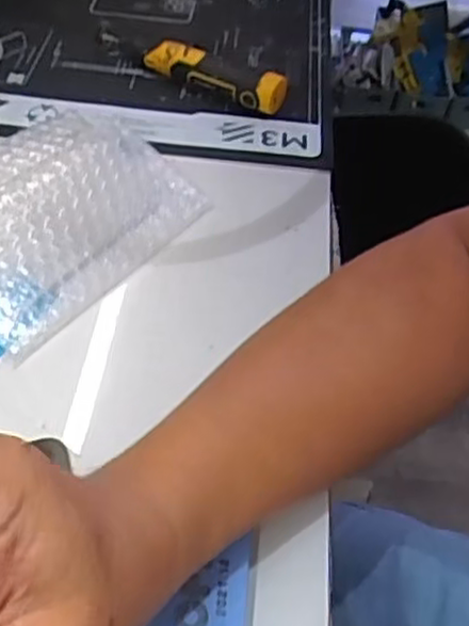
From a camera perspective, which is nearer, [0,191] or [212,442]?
[212,442]

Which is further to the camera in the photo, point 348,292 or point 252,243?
point 252,243

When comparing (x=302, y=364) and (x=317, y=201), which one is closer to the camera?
(x=302, y=364)

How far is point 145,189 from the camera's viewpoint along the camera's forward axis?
48.4 cm

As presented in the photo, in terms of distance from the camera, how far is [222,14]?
695mm

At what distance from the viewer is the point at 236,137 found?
1.806 ft

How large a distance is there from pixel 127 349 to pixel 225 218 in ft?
0.388

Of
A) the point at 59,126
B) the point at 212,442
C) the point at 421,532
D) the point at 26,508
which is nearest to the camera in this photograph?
the point at 26,508

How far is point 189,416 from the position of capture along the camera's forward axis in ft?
1.014

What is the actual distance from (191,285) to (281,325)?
0.382 feet

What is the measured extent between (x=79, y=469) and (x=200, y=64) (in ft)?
1.095

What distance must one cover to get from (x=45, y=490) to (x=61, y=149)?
0.321 m

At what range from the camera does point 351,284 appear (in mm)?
372

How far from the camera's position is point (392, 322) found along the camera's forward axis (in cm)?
35.2

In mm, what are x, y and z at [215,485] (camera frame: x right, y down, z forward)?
(-7, 63, 284)

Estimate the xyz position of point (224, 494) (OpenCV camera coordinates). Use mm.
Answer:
(-4, 66, 285)

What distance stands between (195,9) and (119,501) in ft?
1.799

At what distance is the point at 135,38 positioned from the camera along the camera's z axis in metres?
0.616

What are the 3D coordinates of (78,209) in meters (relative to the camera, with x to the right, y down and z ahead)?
(-0.093, -0.062, 0.456)

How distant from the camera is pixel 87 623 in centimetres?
22.1

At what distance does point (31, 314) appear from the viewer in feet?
1.377

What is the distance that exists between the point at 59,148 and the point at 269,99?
0.164 m

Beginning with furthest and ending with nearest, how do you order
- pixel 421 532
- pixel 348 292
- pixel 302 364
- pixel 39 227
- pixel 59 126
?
pixel 421 532, pixel 59 126, pixel 39 227, pixel 348 292, pixel 302 364
